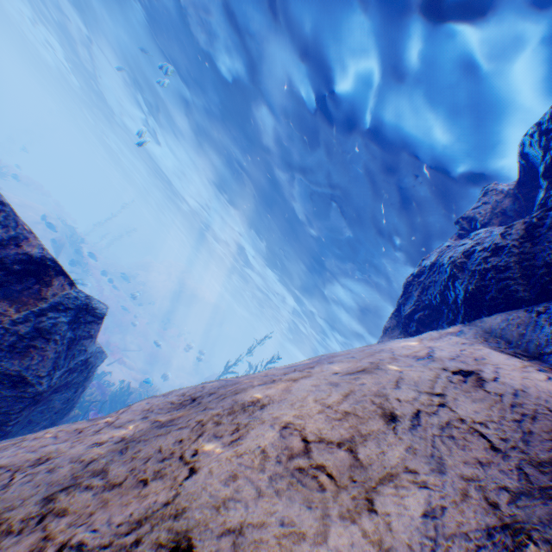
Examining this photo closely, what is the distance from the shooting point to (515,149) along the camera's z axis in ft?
17.5

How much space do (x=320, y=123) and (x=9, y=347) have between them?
8794mm

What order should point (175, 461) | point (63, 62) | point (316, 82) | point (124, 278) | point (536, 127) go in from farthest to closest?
point (63, 62)
point (124, 278)
point (316, 82)
point (536, 127)
point (175, 461)

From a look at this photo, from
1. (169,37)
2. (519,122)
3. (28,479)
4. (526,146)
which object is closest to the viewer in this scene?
(28,479)

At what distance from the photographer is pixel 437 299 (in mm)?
4336

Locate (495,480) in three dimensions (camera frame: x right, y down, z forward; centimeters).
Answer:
(126, 118, 159)

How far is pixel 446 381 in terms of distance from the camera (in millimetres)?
2088

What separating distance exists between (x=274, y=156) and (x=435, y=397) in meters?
11.1

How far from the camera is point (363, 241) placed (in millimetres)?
10844

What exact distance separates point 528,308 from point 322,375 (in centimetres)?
229

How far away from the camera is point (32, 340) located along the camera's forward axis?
3244 millimetres

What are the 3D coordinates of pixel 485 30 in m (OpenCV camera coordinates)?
(3.46, -4.06, 4.57)

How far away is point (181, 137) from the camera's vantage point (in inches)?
684

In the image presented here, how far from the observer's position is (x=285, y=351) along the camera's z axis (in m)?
50.6

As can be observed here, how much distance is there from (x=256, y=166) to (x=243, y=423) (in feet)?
41.9

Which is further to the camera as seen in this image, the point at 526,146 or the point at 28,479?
the point at 526,146

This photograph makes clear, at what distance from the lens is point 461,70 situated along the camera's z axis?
16.9 feet

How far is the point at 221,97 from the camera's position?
37.2 feet

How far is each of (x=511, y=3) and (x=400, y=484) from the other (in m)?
6.56

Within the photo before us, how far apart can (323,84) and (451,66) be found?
128 inches

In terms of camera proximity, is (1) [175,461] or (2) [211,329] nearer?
(1) [175,461]

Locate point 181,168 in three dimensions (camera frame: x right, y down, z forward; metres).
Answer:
(-7.43, -8.45, 21.72)

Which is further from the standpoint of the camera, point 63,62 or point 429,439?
point 63,62
